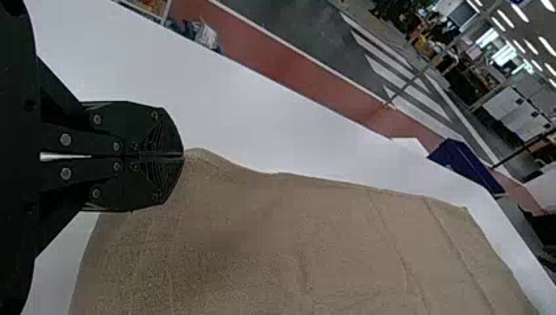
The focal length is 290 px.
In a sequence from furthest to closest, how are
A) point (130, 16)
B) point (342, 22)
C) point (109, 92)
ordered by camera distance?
point (342, 22) > point (130, 16) > point (109, 92)

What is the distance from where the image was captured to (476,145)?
553.7cm

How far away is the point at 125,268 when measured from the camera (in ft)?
0.690

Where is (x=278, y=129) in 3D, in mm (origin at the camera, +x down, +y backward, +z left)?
(-44, -463, -1)

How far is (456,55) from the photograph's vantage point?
746.2 cm

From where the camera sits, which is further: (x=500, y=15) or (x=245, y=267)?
(x=500, y=15)

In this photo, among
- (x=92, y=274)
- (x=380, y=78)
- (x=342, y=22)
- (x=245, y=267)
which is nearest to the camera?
(x=92, y=274)

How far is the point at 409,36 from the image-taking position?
766.4cm

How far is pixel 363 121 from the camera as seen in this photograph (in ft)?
9.621

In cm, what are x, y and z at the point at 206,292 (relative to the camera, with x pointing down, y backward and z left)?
(11.0, -22.9, 5.8)

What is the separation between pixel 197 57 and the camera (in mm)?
461

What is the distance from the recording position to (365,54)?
4922 millimetres

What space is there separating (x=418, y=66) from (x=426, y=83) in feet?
2.320

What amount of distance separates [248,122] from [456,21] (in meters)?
8.776

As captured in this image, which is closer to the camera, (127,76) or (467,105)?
(127,76)

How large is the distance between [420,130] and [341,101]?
166.3 cm

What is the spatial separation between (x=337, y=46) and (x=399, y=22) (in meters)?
4.623

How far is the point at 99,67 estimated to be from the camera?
33.3 centimetres

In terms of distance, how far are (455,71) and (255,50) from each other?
7.214 metres

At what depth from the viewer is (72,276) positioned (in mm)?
201

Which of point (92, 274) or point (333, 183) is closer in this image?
point (92, 274)

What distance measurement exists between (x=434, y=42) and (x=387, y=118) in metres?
5.347

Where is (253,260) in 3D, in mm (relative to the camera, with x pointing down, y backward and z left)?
(98, -266, 23)
